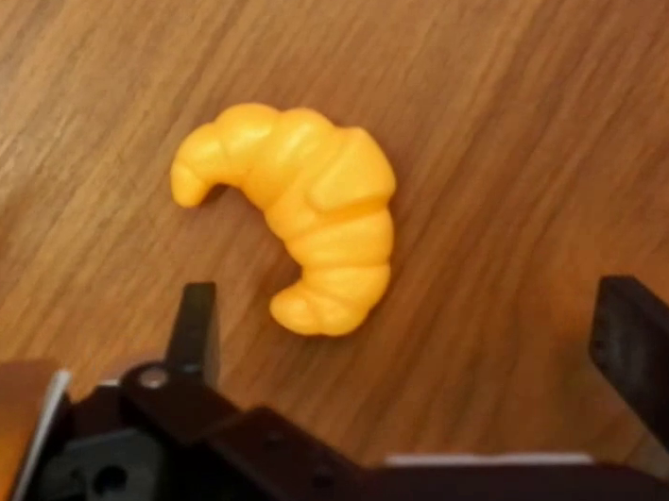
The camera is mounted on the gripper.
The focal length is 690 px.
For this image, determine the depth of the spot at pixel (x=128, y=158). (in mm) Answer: 182 mm
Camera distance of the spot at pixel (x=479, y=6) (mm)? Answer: 178 mm
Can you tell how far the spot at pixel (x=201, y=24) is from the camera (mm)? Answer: 177 mm
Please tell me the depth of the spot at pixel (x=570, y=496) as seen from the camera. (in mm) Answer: 92 mm
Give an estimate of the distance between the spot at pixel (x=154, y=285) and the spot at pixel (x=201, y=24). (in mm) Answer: 71 mm
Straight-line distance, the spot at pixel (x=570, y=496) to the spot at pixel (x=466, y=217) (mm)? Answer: 102 mm
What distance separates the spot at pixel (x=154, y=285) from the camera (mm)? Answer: 187 mm
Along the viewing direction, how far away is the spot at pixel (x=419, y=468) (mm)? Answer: 97 mm
